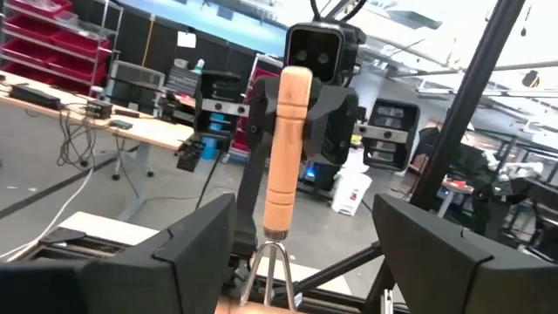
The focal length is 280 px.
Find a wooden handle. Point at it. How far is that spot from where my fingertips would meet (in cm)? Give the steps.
Where the fingertips would meet: pixel (307, 208), depth: about 11.0 cm
Wooden handle: pixel (293, 98), depth: about 15.3 cm
Ahead = object depth - fingertip depth = 15.3 - 11.0 = 4.3 cm
Right of the fingertips: about -0.4 cm
Down from the fingertips: about -5.2 cm
Total distance = sqrt(ahead^2 + right^2 + down^2) = sqrt(4.3^2 + (-0.4)^2 + (-5.2)^2) = 6.8 cm
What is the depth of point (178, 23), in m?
4.660
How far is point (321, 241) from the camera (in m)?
3.021
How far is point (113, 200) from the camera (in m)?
2.464
